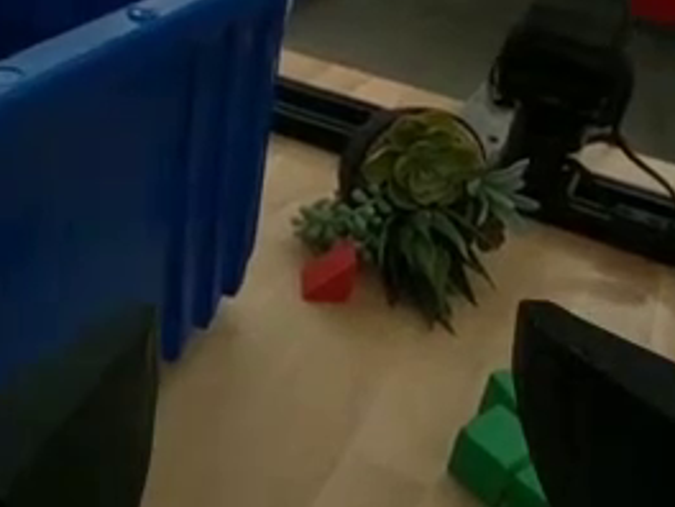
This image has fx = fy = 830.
(1) Is the surface at 576,285 in excess of 100 cm from the lens? (yes/no)
Solution: No
(2) If I drew a straight line from the surface at 576,285 to the surface at 407,172, how long would it be?
Solution: 15.0 cm
(3) how far the surface at 264,101 from the surface at 384,331
Solution: 18.0 cm
(4) Let me know whether the surface at 34,257 is farther from the camera than 17 cm. (yes/no)
Solution: Yes
(5) Let me know the depth of the surface at 315,108.
Solution: 72.9 cm
